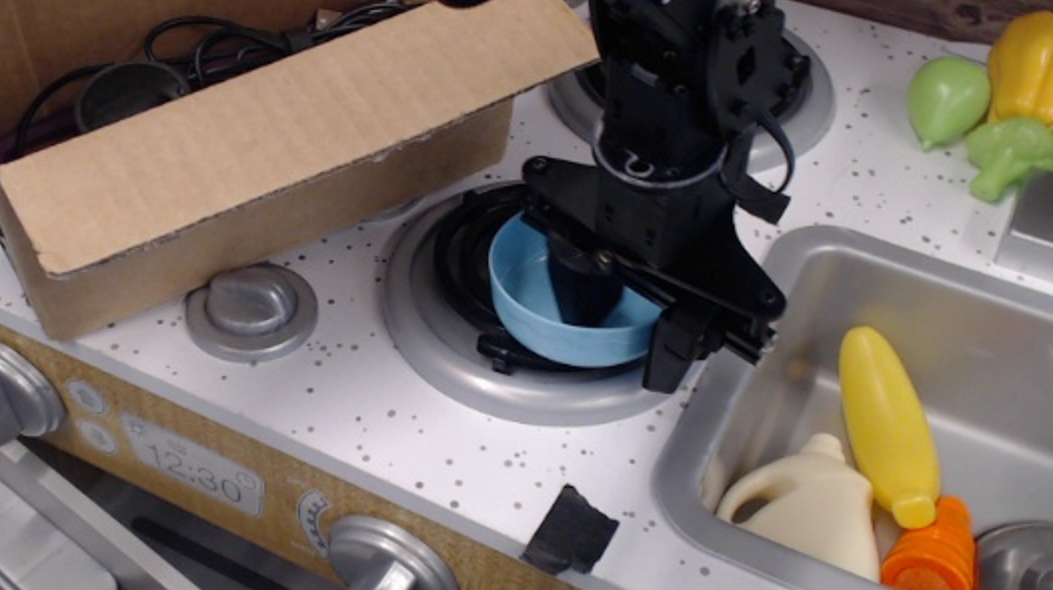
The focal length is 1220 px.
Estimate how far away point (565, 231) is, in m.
0.43
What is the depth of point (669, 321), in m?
0.41
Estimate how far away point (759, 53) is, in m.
0.33
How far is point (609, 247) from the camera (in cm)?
40.6
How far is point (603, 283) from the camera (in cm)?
46.0
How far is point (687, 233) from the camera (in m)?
0.40
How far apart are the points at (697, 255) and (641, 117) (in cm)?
6.9
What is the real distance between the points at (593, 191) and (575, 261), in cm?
2.5
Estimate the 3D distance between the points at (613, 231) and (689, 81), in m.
0.07
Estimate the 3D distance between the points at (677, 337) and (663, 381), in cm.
3.3
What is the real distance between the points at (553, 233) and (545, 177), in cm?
2.0
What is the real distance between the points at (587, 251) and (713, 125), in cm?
10.0
